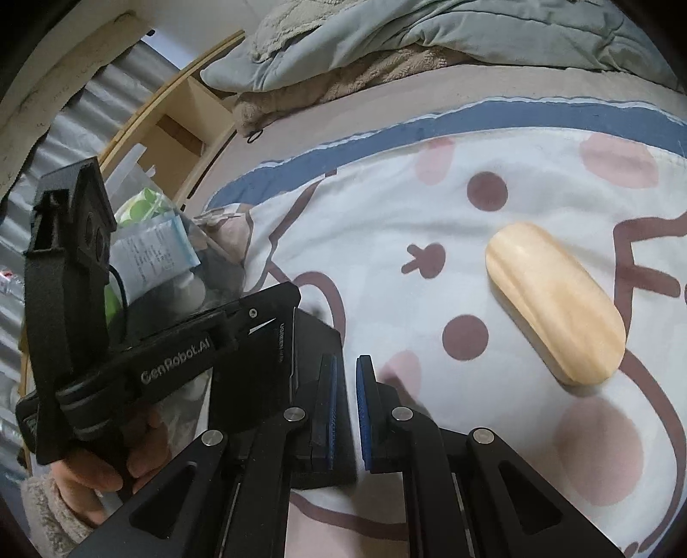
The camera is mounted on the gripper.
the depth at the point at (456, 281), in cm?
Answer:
About 13.6 cm from the camera.
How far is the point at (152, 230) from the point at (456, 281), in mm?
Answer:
Approximately 260 mm.
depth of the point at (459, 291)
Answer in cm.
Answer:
13.4 cm.
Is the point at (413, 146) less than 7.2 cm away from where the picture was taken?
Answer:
no
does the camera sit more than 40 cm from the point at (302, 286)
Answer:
no
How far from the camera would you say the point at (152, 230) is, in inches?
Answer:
7.8 in, roughly.
